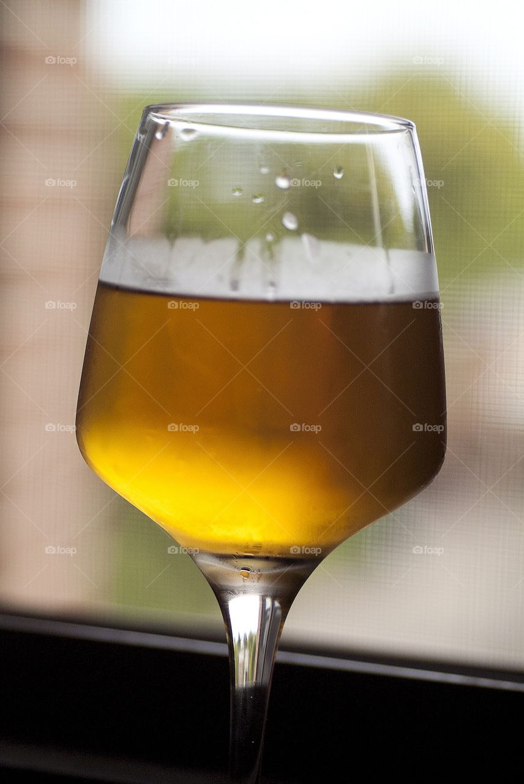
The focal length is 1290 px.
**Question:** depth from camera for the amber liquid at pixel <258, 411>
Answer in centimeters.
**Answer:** 28.6 centimeters

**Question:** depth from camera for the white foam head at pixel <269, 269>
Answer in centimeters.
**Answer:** 28.8 centimeters

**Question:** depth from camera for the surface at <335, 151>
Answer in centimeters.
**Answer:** 29.9 centimeters

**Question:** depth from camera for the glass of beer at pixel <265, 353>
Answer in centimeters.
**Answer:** 28.7 centimeters

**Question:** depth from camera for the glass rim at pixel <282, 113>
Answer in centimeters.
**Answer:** 29.7 centimeters

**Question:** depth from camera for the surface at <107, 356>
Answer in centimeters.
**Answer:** 30.7 centimeters

